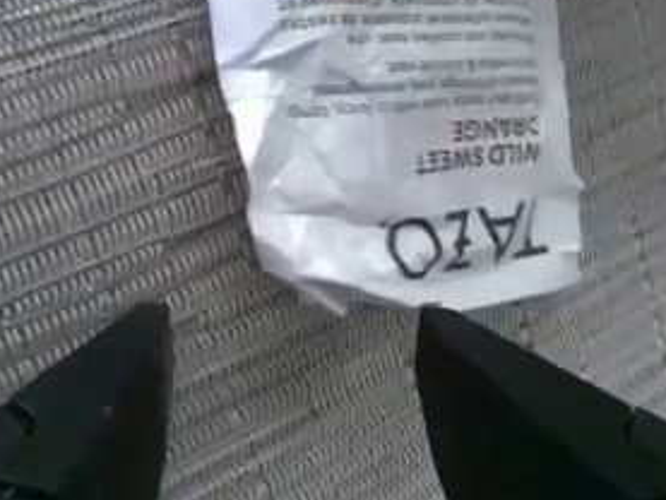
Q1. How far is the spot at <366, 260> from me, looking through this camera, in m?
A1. 0.118 metres

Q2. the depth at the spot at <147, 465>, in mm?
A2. 90 millimetres

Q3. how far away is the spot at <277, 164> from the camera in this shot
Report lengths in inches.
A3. 4.3 inches

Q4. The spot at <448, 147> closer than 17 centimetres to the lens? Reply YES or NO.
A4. YES

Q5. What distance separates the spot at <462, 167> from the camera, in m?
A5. 0.126 metres

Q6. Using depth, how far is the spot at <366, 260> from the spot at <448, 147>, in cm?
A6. 2.3 centimetres

